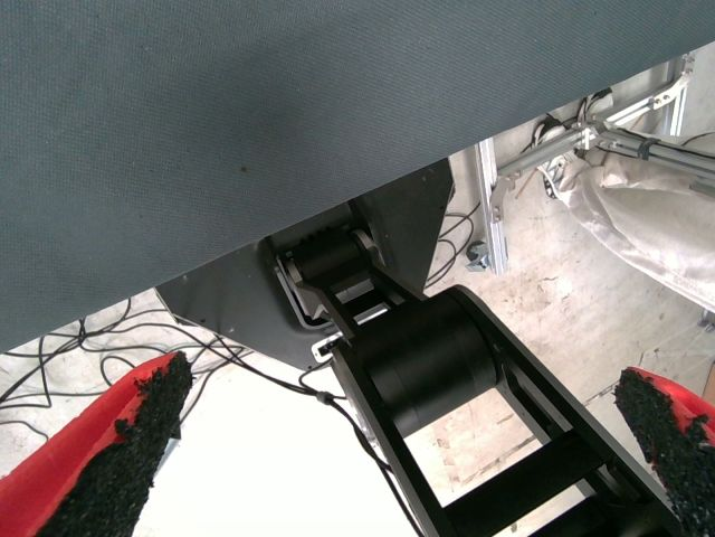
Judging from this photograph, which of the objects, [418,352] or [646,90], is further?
[646,90]

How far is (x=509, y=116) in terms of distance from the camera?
0.182m

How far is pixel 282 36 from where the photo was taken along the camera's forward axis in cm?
13.6

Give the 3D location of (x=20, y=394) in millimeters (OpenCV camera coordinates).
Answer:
(-862, 304, 1075)

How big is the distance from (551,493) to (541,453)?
0.031 m

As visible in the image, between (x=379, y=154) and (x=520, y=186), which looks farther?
(x=520, y=186)

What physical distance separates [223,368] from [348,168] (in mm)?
1189

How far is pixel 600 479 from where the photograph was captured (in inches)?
14.26

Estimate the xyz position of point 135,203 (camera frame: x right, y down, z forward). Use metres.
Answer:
(-0.075, -0.023, 0.141)

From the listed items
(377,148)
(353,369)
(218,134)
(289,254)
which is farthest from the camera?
(289,254)

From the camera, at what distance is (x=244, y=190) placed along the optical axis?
15.4 cm

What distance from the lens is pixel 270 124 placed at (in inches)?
5.79

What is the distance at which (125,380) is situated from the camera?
3.14 inches

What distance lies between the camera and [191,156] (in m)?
0.141

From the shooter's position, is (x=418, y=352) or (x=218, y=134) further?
(x=418, y=352)

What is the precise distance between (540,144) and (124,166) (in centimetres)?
133.3

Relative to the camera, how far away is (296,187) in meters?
0.162

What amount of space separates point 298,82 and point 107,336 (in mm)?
1160

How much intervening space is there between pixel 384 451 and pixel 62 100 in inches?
14.36

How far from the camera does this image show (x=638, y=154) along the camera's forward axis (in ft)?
3.756

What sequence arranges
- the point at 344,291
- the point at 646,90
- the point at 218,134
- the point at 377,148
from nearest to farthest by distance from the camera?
1. the point at 218,134
2. the point at 377,148
3. the point at 344,291
4. the point at 646,90

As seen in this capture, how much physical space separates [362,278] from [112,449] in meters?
0.697

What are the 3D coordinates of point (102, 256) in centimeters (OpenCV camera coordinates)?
(-8.8, -0.5, 14.5)
